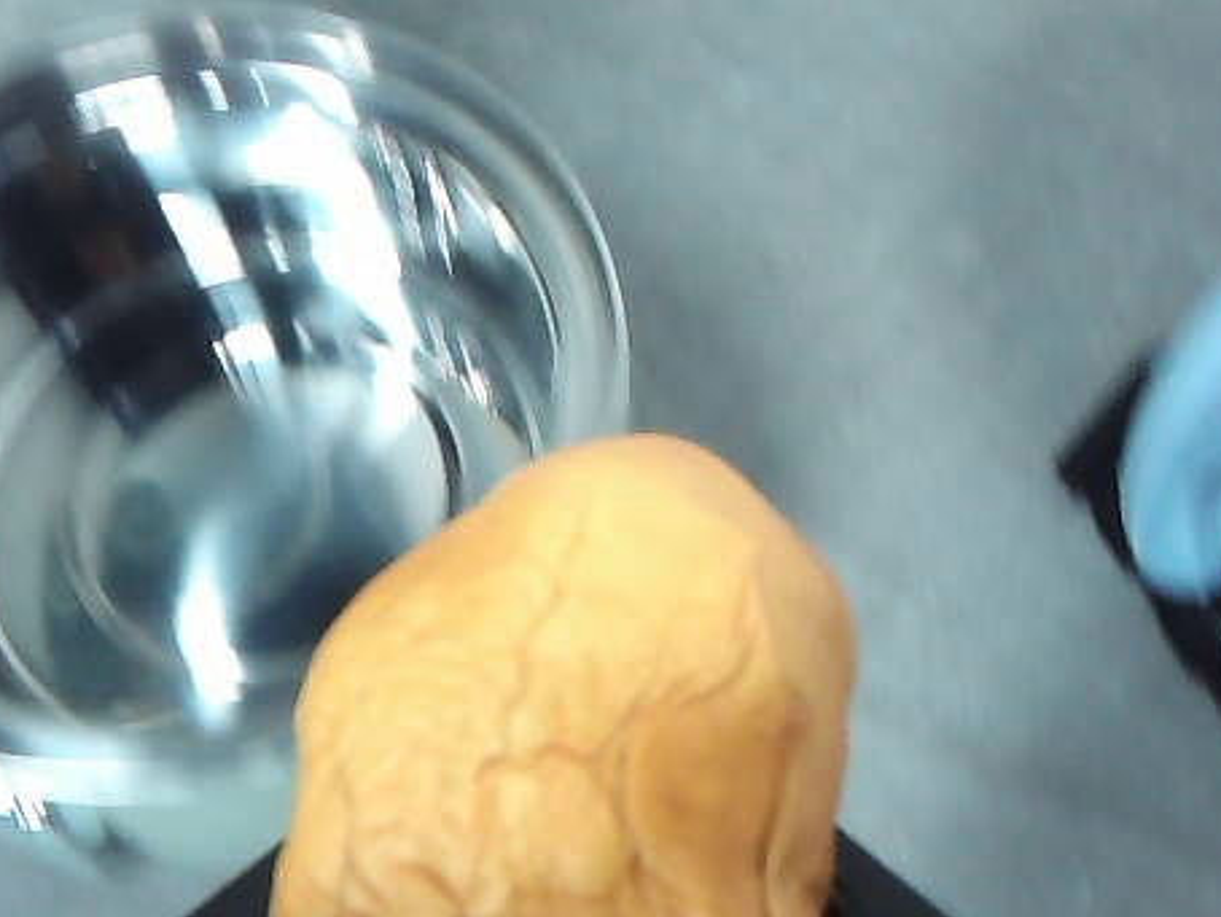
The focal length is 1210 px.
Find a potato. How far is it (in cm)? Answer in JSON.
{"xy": [555, 872], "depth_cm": 8.1}
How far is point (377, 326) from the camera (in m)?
0.43
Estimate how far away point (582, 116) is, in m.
0.52
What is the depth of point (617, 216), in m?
0.50
